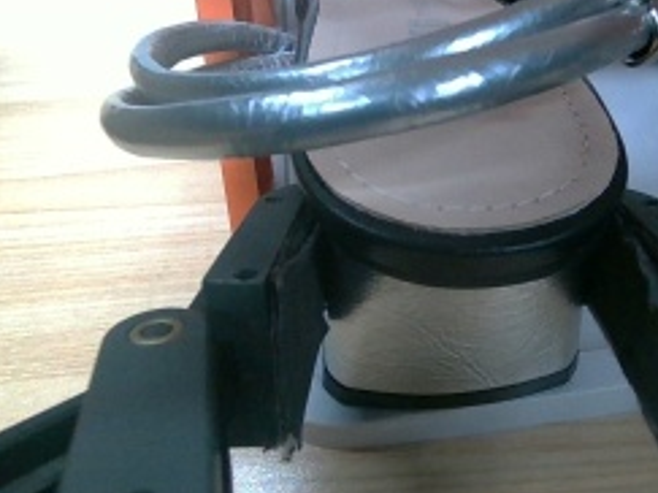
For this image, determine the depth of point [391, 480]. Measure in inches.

4.6in.

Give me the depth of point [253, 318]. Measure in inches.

3.0in.

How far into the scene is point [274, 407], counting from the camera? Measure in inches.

3.1in.

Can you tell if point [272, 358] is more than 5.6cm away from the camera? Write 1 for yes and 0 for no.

1

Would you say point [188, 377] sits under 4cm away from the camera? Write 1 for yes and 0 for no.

0

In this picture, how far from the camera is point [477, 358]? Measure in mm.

92mm.

